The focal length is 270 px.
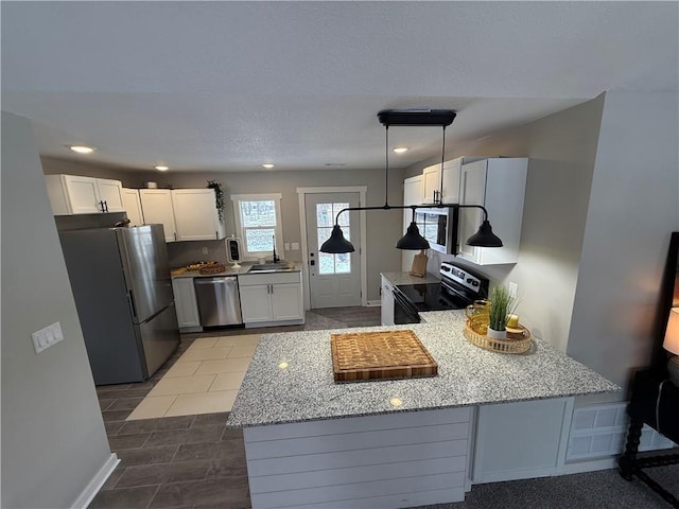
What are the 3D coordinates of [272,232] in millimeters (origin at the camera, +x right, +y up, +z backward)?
(-1108, 358, -4438)

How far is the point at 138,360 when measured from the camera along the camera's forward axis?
286cm

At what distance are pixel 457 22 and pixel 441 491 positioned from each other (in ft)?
7.54

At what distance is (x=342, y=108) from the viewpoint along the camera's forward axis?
1.48 m

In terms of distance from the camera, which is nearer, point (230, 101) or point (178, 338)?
point (230, 101)

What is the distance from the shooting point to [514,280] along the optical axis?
2.06m

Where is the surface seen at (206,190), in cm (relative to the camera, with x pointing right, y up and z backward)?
(-193, 93, -391)

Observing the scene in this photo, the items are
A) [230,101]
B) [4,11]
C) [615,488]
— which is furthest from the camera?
[615,488]

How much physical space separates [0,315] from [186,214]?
111 inches

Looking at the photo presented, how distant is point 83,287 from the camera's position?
2619mm

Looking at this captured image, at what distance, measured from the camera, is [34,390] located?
144cm

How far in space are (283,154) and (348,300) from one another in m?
2.82

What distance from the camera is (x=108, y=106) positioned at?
1.38 meters

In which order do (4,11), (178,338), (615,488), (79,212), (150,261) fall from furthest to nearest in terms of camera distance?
(178,338) → (150,261) → (79,212) → (615,488) → (4,11)

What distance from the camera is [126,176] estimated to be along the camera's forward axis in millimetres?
3822

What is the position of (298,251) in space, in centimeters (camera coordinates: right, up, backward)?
(-69, 4, -454)

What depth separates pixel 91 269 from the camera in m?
2.60

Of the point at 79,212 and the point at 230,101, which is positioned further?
the point at 79,212

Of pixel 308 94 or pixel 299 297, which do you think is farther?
pixel 299 297

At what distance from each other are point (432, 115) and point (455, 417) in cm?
172

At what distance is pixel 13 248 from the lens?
1.38 metres

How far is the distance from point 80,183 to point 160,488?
8.69ft

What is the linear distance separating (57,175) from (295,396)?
283 cm
